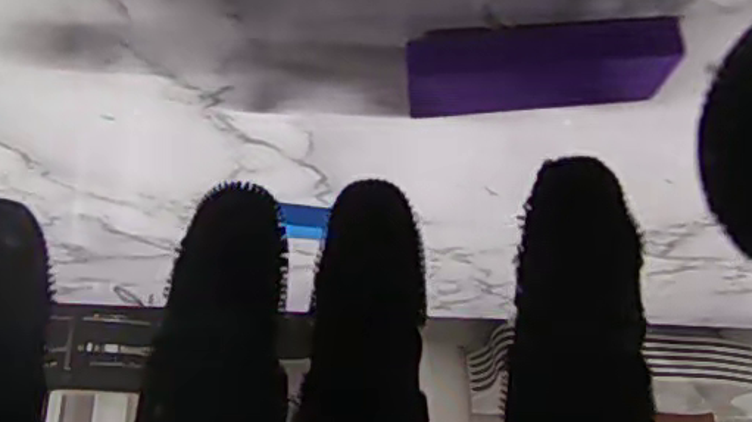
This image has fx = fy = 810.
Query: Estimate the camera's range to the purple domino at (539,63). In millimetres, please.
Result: 130 millimetres.
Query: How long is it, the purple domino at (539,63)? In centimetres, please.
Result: 4.4 centimetres.
